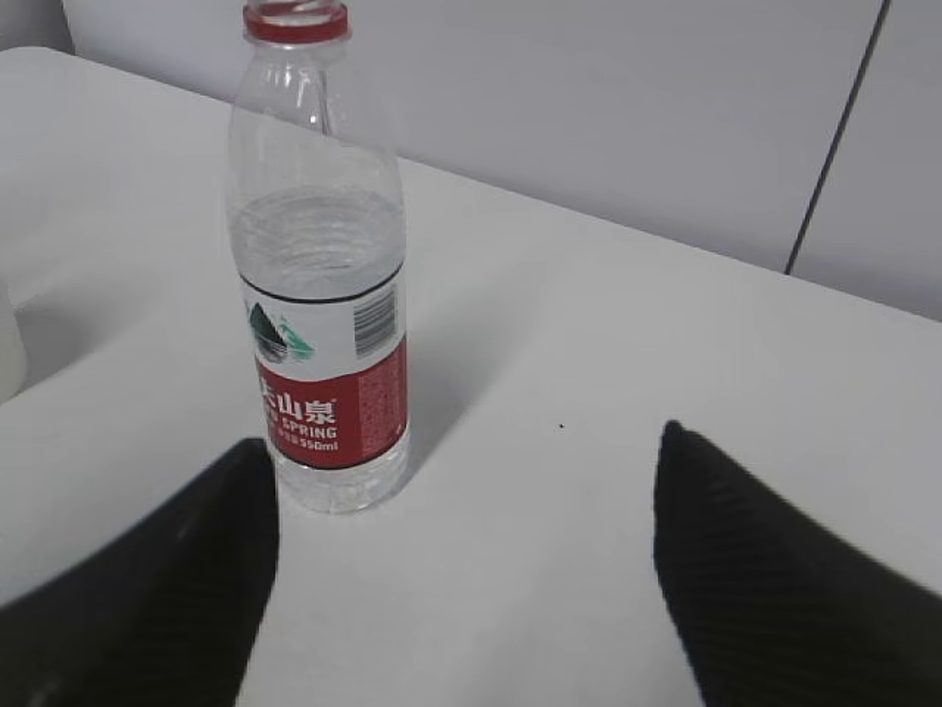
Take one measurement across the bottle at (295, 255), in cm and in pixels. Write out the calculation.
Real size ≈ 5.8 cm
Endpoints: (234, 257), (403, 254)
Size in pixels = √((403 - 234)² + (257 - 254)²) = 169 px
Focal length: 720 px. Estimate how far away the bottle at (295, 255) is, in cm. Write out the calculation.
Depth = focal length · real size / size in pixels = 720 · 5.8 / 169 = 24.7 cm
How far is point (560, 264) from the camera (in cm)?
49.7
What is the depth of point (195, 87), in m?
0.744
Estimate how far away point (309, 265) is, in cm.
23.9
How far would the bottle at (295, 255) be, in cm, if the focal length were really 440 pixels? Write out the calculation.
Depth = focal length · real size / size in pixels = 440 · 5.8 / 169 = 15.1 cm
